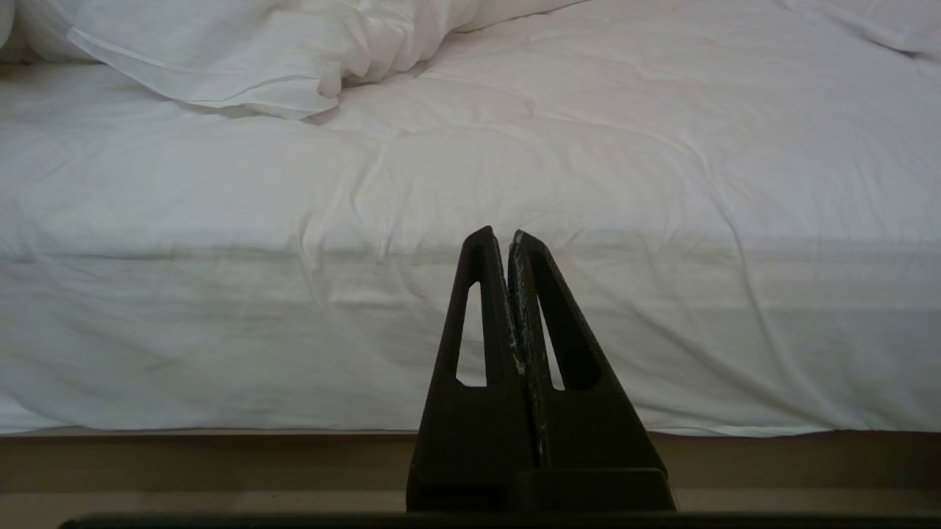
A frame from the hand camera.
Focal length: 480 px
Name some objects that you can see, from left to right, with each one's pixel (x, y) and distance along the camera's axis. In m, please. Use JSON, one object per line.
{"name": "white pillow", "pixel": [288, 59], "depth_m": 0.498}
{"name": "white bed", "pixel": [739, 201], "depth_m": 0.403}

